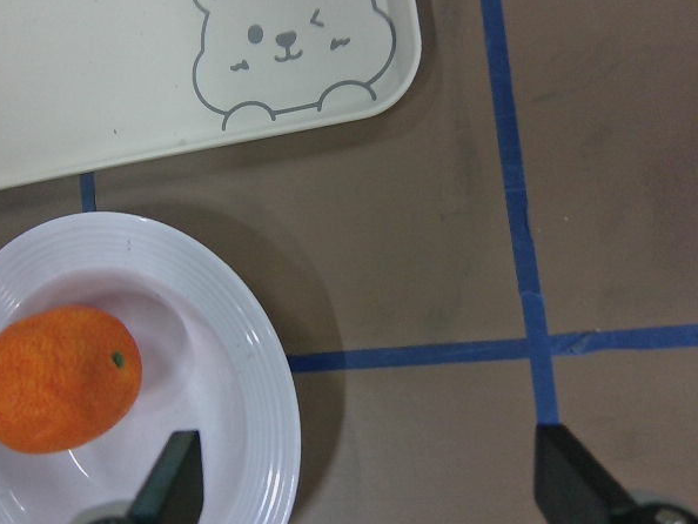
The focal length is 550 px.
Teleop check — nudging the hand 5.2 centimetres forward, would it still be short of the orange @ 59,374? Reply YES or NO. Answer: YES
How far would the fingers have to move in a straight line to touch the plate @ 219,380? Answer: Something like 14.7 centimetres.
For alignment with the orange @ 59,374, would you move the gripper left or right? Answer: Looks like left.
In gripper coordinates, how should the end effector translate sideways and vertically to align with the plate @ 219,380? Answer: Go 6.8 centimetres to the left and 3.0 centimetres down.
